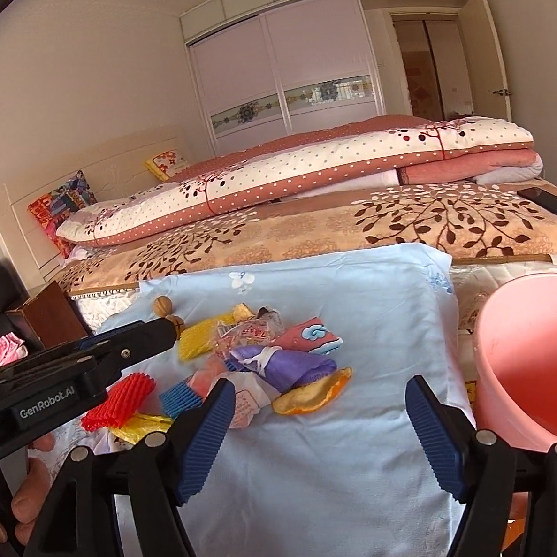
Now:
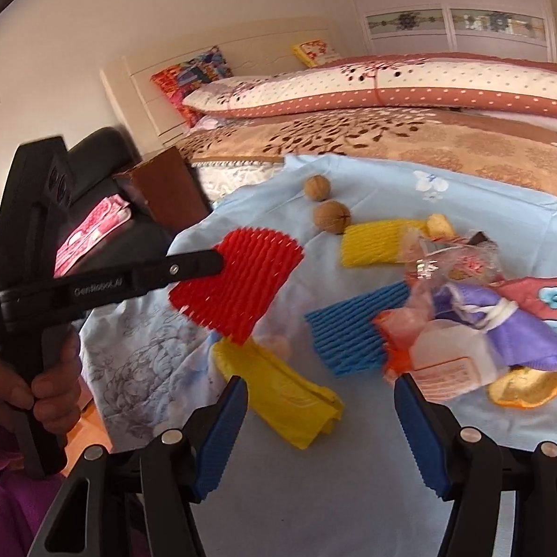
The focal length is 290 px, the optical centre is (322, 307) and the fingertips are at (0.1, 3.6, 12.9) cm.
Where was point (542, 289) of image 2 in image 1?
[303, 330]
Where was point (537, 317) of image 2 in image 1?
[302, 350]
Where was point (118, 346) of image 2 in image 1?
[48, 453]
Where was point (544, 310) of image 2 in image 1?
[307, 344]
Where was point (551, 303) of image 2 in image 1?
[311, 337]
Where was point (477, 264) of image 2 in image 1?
[261, 331]
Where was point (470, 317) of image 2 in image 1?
[249, 366]
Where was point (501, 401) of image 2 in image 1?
[284, 412]
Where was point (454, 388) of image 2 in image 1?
[243, 412]
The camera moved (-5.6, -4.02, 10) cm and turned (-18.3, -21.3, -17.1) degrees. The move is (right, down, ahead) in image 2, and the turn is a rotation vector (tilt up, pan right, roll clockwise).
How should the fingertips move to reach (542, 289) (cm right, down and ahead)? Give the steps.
In image 1: (303, 330)
Lens distortion: too large to triangulate
Depth by eye ≈ 14.6 cm
Right of the camera ≈ 14.1 cm
Down from the camera ≈ -1.2 cm
From the fingertips = (right, down, depth) - fingertips = (14.1, -1.2, 14.6) - (0.1, 3.6, 12.9) = (14.0, -4.8, 1.7) cm
Would the fingertips close on that exact spot? no
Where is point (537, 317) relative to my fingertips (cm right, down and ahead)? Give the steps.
In image 1: (302, 350)
Lens distortion: too large to triangulate
Depth by eye ≈ 13.4 cm
Right of the camera ≈ 12.5 cm
Down from the camera ≈ 0.6 cm
From the fingertips = (right, down, depth) - fingertips = (12.5, 0.6, 13.4) - (0.1, 3.6, 12.9) = (12.4, -3.0, 0.5) cm
Would the fingertips close on that exact spot? no
